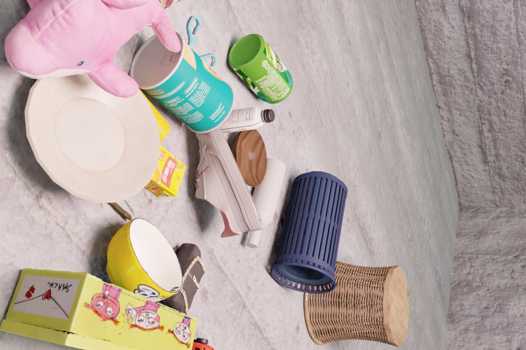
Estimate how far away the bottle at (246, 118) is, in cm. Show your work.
Edges: (218, 127), (274, 118)
Real size: about 10.4 cm
Size in pixels = sqrt((274 - 218)^2 + (127 - 118)^2) = 57 px
Focal length: about 500 px
Distance from the camera = focal length * real size / size in pixels = 500 * 10.4 / 57 = 91.2 cm
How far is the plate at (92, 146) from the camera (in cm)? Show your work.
Edges: (27, 137), (159, 137)
Real size: about 17.0 cm
Size in pixels = 159 - 27 = 132 px
Distance from the camera = focal length * real size / size in pixels = 500 * 17.0 / 132 = 64.4 cm
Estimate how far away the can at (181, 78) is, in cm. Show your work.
Edges: (143, 44), (221, 124)
Real size: about 17.6 cm
Size in pixels = sqrt((221 - 143)^2 + (124 - 44)^2) = 112 px
Distance from the camera = focal length * real size / size in pixels = 500 * 17.6 / 112 = 78.6 cm
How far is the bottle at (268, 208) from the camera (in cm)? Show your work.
Edges: (278, 159), (250, 247)
Real size: about 19.0 cm
Size in pixels = sqrt((278 - 250)^2 + (247 - 159)^2) = 92 px
Distance from the camera = focal length * real size / size in pixels = 500 * 19.0 / 92 = 103.3 cm
